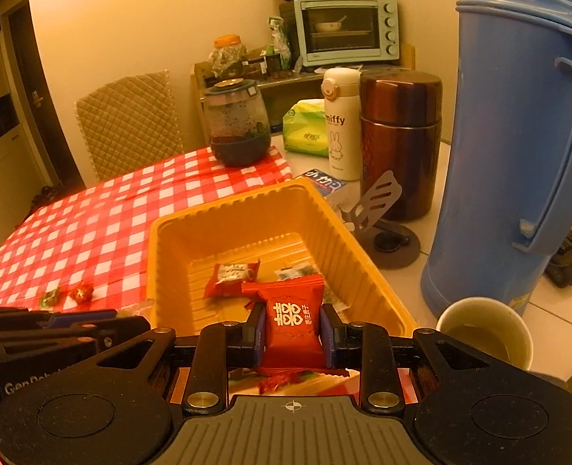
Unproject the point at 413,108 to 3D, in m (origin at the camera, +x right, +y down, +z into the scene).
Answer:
(0.148, -0.146, 0.320)

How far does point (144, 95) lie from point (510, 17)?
1261mm

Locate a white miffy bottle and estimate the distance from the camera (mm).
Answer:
(341,125), 450 mm

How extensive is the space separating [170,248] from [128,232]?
0.559 ft

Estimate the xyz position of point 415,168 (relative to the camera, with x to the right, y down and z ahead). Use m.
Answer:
(0.163, -0.082, 0.363)

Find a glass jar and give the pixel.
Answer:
(238, 129)

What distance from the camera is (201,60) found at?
47.79 inches

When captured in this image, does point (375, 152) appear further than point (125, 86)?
No

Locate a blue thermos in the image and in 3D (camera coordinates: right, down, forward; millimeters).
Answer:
(529, 137), at (151, -60, 141)

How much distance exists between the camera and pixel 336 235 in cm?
31.7

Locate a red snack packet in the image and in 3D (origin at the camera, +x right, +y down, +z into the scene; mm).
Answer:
(293,319), at (3, 37, 130)

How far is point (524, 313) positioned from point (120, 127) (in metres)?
1.36

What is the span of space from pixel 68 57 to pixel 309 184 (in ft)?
4.71

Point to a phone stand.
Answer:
[380,215]

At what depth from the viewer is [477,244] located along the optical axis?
0.716 ft

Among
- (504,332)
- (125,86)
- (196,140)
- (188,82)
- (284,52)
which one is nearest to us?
(504,332)

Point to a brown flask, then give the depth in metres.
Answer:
(401, 137), 0.343 metres

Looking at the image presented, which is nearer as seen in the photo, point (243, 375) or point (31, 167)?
point (243, 375)

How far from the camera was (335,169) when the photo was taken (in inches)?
20.04

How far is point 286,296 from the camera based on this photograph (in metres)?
0.14

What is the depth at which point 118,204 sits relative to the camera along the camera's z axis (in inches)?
21.77

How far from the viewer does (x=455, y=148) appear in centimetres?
22.3

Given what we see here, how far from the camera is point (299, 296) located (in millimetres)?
140
